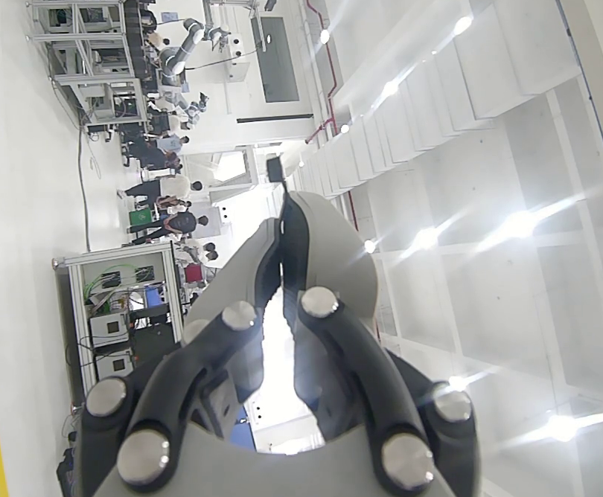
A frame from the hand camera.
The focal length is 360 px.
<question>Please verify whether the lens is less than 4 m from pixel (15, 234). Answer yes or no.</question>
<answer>Yes</answer>
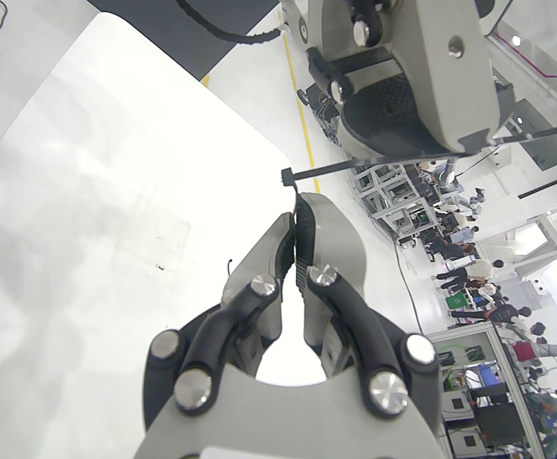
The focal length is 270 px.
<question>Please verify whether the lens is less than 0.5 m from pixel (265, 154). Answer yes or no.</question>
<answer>No</answer>
